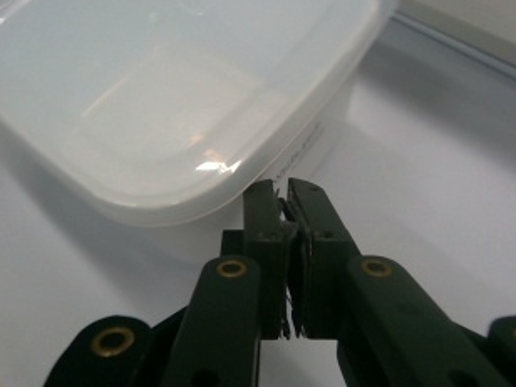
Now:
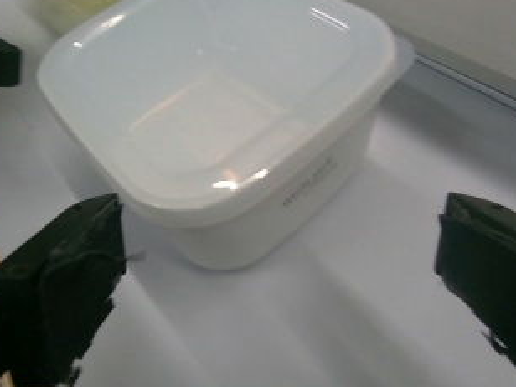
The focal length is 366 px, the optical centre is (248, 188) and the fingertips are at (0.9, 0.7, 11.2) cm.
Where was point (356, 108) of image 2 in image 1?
[337, 72]
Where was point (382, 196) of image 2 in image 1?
[365, 165]
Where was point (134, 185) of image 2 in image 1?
[99, 183]
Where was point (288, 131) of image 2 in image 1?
[268, 103]
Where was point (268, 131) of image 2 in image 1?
[246, 102]
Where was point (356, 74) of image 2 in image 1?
[333, 31]
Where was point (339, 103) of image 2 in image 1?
[315, 65]
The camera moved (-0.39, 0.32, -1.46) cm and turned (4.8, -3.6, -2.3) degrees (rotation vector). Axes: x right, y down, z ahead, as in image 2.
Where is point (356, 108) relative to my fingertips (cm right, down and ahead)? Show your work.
In image 1: (337, 72)
Lens distortion: small
With the camera's turn undone = (337, 72) rotated by (-4.8, 3.6, 2.3) degrees = (363, 107)
Disparity in x = 363 - 356 = 7 px, too small to triangulate
Depth ~ 12.2 cm
Right of the camera = (x - centre x) * depth / focal length = (356 - 248) * 12.2 / 366 = 3.6 cm
Down from the camera = (y - centre y) * depth / focal length = (108 - 188) * 12.2 / 366 = -2.7 cm
From the fingertips = (right, down, depth) - fingertips = (3.6, -2.7, 12.2) - (0.9, 0.7, 11.2) = (2.7, -3.4, 1.0) cm
If I closed now, would that point be between the fingertips? no
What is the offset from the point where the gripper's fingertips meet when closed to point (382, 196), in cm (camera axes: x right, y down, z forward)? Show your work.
In image 1: (365, 165)
Lens distortion: small
With the camera's turn undone = (365, 165) rotated by (-4.8, 3.6, 2.3) degrees = (391, 201)
Disparity in x = 391 - 382 = 9 px, too small to triangulate
Depth ~ 16.9 cm
Right of the camera = (x - centre x) * depth / focal length = (382 - 248) * 16.9 / 366 = 6.2 cm
Down from the camera = (y - centre y) * depth / focal length = (196 - 188) * 16.9 / 366 = 0.4 cm
From the fingertips = (right, down, depth) - fingertips = (6.2, 0.4, 16.9) - (0.9, 0.7, 11.2) = (5.3, -0.3, 5.7) cm
If I closed now, would that point be between the fingertips? no
